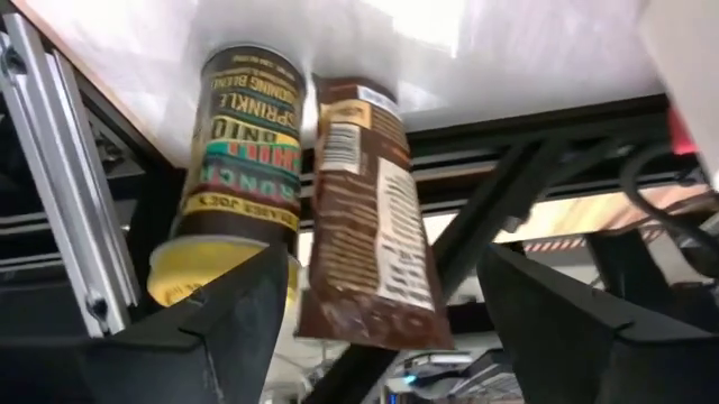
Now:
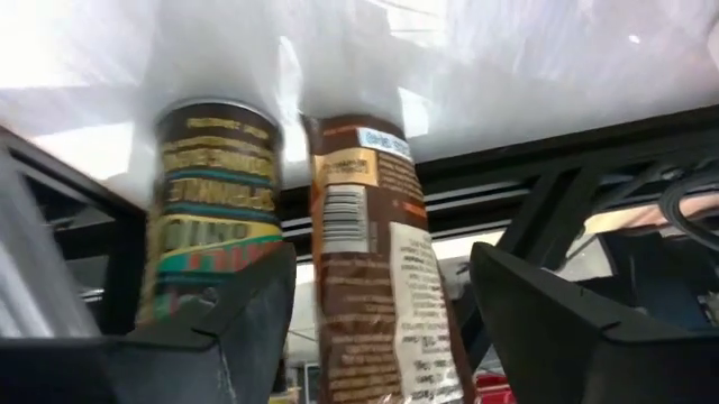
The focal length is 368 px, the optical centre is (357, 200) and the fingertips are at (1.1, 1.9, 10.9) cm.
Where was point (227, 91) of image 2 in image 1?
[264, 41]
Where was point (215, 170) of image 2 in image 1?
[253, 91]
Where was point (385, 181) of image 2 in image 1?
[376, 127]
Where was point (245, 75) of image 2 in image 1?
[278, 30]
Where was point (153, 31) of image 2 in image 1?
out of view
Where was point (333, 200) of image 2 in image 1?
[333, 133]
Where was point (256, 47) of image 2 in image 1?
[288, 7]
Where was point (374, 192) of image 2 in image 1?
[367, 132]
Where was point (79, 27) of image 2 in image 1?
out of view
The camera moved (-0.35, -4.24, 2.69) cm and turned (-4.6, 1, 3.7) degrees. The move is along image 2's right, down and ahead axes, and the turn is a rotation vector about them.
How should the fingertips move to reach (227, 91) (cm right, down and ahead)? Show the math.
In image 1: (264, 41)
Lens distortion: small
With the camera's turn undone = (264, 41) rotated by (4.6, -1, -3.7) degrees = (242, 11)
Shift in y = 11 − 91 = -80 px
Pixels from centre = 11 − 200 = -189 px
Depth = (focal length × move down − pixels from centre × move ahead) / shift = (368 × (-4.24) − (-189) × 2.69) / (-80) = (-1560.32 − (-508.41)) / (-80) = -1051.91 / (-80) = 13.1 cm
Right of the camera = (x − centre x) × depth / focal length = (227 − 357) × 13.1 / 368 = -4.6 cm
Down from the camera = (y − centre y) × depth / focal length = (91 − 200) × 13.1 / 368 = -3.9 cm
Offset = (right, down, depth) − fingertips = (-4.6, -3.9, 13.1) − (1.1, 1.9, 10.9) = (-5.7, -5.8, 2.2) cm
Between the fingers? no
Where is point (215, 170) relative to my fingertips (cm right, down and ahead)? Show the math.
In image 1: (253, 91)
Lens distortion: small
With the camera's turn undone = (253, 91) rotated by (4.6, -1, -3.7) degrees = (235, 65)
Shift in y = 65 − 170 = -105 px
Pixels from centre = 65 − 200 = -135 px
Depth = (focal length × move down − pixels from centre × move ahead) / shift = (368 × (-4.24) − (-135) × 2.69) / (-105) = (-1560.32 − (-363.15)) / (-105) = -1197.17 / (-105) = 11.4 cm
Right of the camera = (x − centre x) × depth / focal length = (215 − 357) × 11.4 / 368 = -4.4 cm
Down from the camera = (y − centre y) × depth / focal length = (170 − 200) × 11.4 / 368 = -0.9 cm
Offset = (right, down, depth) − fingertips = (-4.4, -0.9, 11.4) − (1.1, 1.9, 10.9) = (-5.5, -2.8, 0.5) cm
Between the fingers? no
